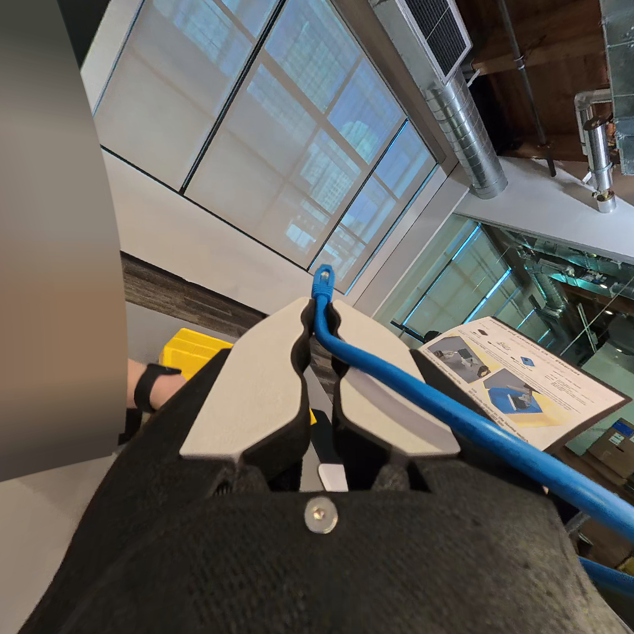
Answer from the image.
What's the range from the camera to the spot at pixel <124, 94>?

7.1 ft

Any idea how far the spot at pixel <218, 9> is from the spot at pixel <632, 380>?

23.4 ft

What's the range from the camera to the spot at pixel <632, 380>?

14.6 ft

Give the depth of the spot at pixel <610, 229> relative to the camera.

7.5 ft

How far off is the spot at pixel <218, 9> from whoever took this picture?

7.1 ft

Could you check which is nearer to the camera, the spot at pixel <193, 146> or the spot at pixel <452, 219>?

the spot at pixel <193, 146>

